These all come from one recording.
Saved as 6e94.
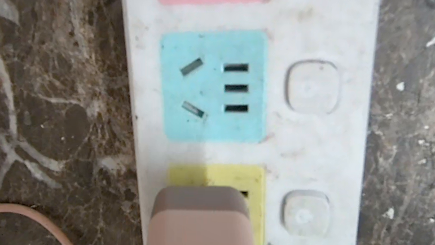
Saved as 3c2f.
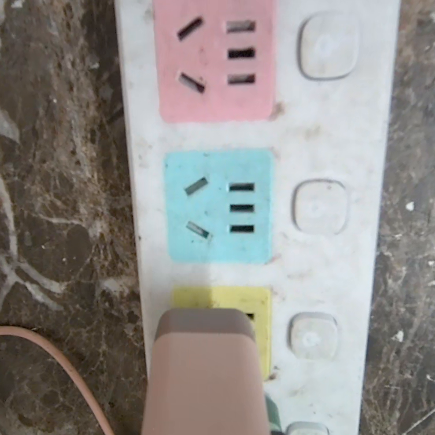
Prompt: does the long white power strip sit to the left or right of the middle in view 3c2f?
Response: right

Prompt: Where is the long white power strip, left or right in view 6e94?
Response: right

